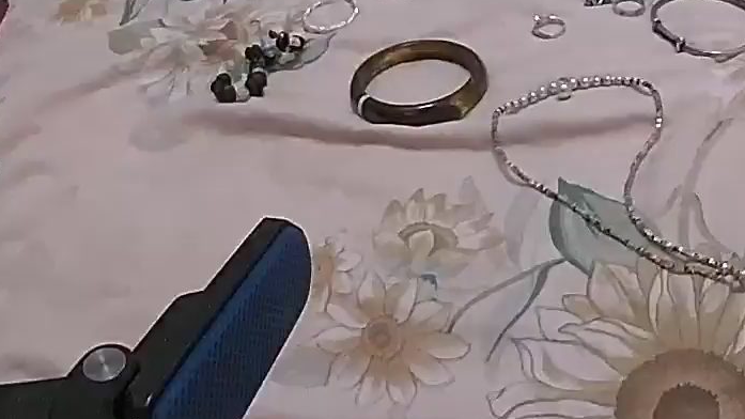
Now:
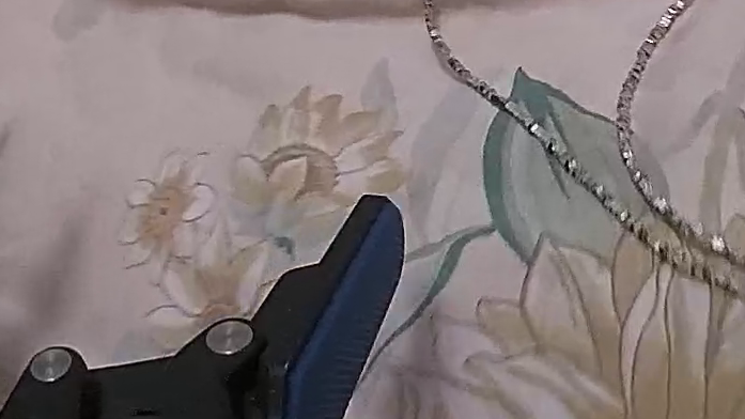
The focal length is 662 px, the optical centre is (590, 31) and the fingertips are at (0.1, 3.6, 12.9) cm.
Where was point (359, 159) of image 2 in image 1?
[469, 229]
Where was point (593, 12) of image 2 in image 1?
[598, 146]
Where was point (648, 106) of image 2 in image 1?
[641, 194]
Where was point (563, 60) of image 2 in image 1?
[585, 172]
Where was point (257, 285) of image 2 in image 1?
[410, 306]
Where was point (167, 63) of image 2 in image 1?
[278, 173]
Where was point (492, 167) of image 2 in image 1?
[555, 229]
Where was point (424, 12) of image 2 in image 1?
[493, 146]
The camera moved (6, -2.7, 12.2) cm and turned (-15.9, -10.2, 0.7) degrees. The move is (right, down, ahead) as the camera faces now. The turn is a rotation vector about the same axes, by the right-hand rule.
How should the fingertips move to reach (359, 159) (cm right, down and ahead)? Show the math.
Same point in image 1: (469, 229)
Lens distortion: large, but it has little effect on this depth
With the camera's turn undone = (469, 229) rotated by (15.9, 10.2, -0.7) degrees = (593, 38)
Shift in x = 593 − 359 = 234 px
Pixels from centre = 593 − 590 = 3 px
Depth = (focal length × move right − pixels from centre × move ahead) ÷ shift = (662 × 6 − 3 × 12.2) ÷ 234 = (3972 − 36.6) ÷ 234 = 3935.4 ÷ 234 = 16.8 cm
Right of the camera ≈ -6.2 cm
Down from the camera ≈ 3.4 cm
From the fingertips = (right, down, depth) − fingertips = (-6.2, 3.4, 16.8) − (0.1, 3.6, 12.9) = (-6.3, -0.2, 3.9) cm
Between the fingers? no
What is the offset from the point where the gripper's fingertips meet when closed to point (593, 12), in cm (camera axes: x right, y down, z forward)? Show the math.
Same point in image 1: (598, 146)
Lens distortion: small
With the camera's turn undone = (598, 146) rotated by (15.9, 10.2, -0.7) degrees = (718, -40)
Shift in x = 718 − 593 = 125 px
Pixels from centre = 718 − 590 = 128 px
Depth = (focal length × move right − pixels from centre × move ahead) ÷ shift = (662 × 6 − 128 × 12.2) ÷ 125 = (3972 − 1561.6) ÷ 125 = 2410.4 ÷ 125 = 19.3 cm
Right of the camera = (x − centre x) × depth ÷ focal length = (593 − 590) × 19.3 ÷ 662 = 0.1 cm
Down from the camera = (y − centre y) × depth ÷ focal length = (12 − 31) × 19.3 ÷ 662 = -0.6 cm
From the fingertips = (right, down, depth) − fingertips = (0.1, -0.6, 19.3) − (0.1, 3.6, 12.9) = (0.0, -4.2, 6.4) cm
Between the fingers? no
